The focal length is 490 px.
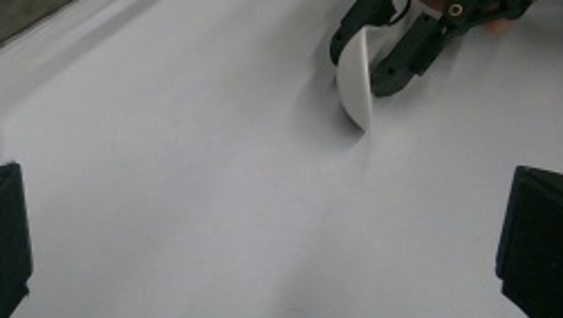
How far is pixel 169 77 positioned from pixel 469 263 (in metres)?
0.146

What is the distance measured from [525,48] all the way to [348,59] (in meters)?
0.153

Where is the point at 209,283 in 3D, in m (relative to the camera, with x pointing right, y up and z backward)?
(-0.024, -0.041, -0.158)

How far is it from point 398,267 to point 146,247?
0.089 metres

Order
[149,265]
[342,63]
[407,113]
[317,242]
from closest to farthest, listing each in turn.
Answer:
[149,265], [317,242], [342,63], [407,113]

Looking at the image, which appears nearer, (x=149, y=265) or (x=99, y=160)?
(x=149, y=265)

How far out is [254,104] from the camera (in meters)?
0.222

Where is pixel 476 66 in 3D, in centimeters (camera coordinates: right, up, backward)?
(10.7, 5.2, -28.5)

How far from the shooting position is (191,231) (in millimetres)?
169

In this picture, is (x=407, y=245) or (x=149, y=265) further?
(x=407, y=245)

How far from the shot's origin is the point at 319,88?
240mm

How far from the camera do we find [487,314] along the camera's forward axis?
0.176 metres

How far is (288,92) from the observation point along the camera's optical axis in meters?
0.233

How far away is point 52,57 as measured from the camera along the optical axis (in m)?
0.211

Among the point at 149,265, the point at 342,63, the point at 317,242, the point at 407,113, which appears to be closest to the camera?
the point at 149,265

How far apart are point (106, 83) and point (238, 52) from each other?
0.231 ft

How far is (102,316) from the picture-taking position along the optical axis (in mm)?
141

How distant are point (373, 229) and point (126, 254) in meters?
0.091

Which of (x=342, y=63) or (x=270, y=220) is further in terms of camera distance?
(x=342, y=63)

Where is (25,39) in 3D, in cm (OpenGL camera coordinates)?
(-12.1, 5.7, -21.5)

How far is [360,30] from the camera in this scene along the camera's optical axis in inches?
8.56

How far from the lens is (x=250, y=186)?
189 millimetres

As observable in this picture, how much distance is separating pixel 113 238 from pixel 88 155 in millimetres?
39
